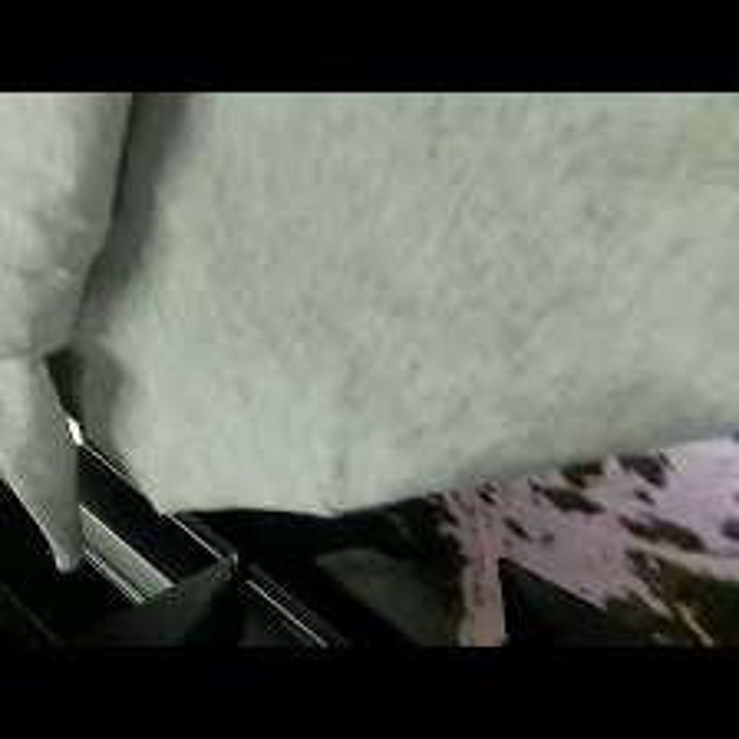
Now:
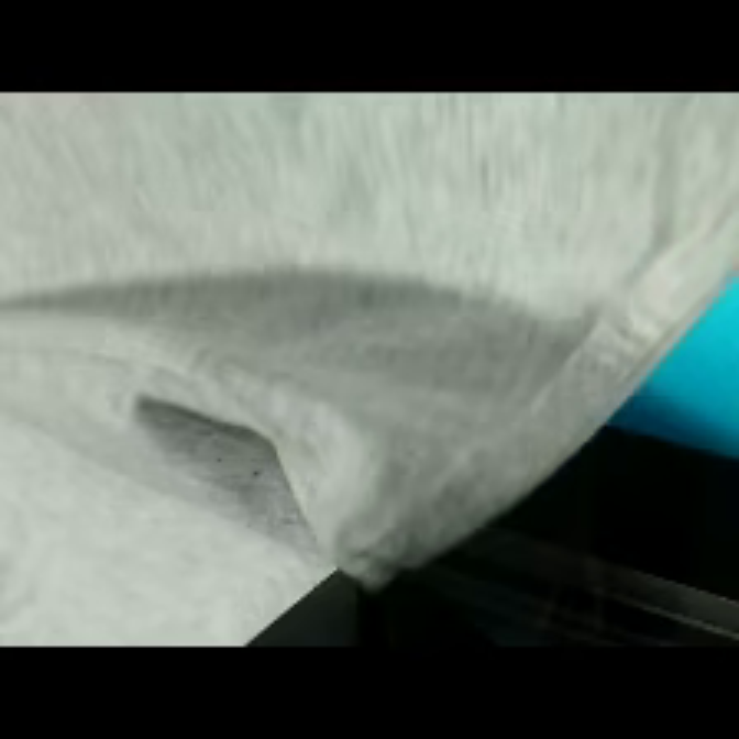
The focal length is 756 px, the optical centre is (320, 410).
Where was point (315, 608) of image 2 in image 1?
on the gripper
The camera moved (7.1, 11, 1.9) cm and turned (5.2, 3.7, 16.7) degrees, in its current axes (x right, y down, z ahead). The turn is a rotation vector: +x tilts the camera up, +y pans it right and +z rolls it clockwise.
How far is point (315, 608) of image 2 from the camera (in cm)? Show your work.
Same point in image 1: it moves with the camera, so can't triangulate
Depth ≈ 15.2 cm
